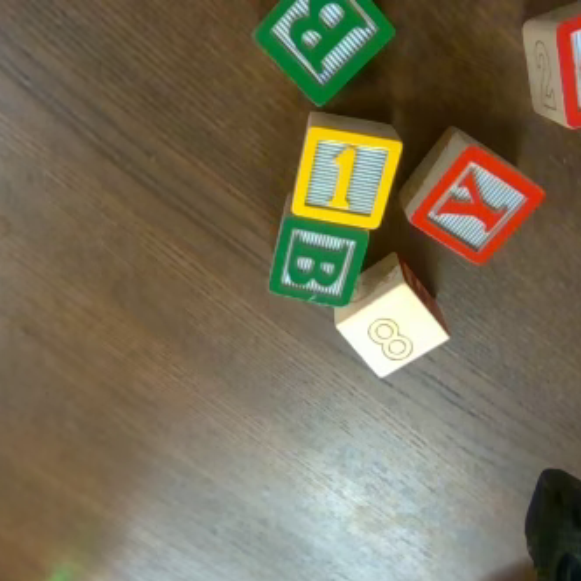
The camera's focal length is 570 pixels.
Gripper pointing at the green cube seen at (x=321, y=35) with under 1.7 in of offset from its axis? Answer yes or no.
No.
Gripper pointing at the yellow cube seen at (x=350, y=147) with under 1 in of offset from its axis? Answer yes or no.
No.
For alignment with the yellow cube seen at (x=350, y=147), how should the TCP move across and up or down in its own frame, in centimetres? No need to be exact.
The in-plane displacement from the gripper axis to the yellow cube seen at (x=350, y=147) amounts to 4 cm right and 4 cm up.
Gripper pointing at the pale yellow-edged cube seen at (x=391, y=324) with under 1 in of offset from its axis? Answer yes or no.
No.
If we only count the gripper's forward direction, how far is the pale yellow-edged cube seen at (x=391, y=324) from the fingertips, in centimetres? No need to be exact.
11 cm or so.
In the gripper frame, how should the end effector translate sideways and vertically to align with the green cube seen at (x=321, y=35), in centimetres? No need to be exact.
In the tool frame, pointing the fingers straight at the green cube seen at (x=321, y=35) calls for a shift of 3 cm right and 7 cm up.
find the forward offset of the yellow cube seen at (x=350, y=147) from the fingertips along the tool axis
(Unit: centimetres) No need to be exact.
Something like 11 cm.
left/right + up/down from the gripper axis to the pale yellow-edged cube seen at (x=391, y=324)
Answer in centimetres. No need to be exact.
The gripper should go 6 cm right and 2 cm down.
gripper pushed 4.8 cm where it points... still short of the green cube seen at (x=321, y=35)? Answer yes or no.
Yes.
